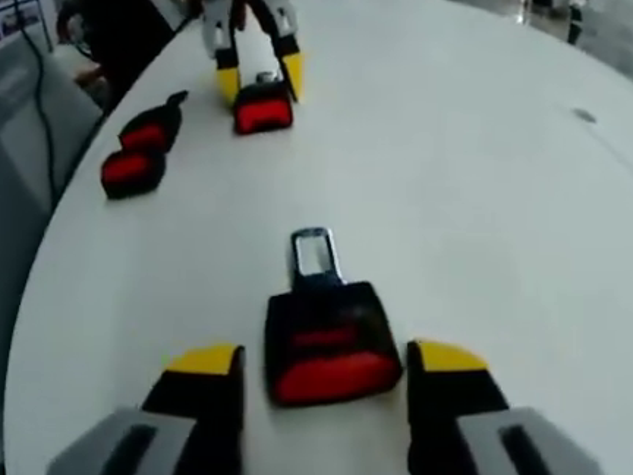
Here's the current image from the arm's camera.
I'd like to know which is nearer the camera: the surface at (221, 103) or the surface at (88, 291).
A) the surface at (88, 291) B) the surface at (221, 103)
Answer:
A)
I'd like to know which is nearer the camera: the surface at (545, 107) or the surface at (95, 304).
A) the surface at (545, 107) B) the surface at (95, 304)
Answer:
B)
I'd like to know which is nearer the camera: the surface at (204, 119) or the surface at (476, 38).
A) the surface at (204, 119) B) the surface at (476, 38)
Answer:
A)
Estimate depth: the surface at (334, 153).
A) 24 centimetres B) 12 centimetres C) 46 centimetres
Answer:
A)
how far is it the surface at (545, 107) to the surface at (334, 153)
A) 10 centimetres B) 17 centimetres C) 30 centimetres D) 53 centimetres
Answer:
C)
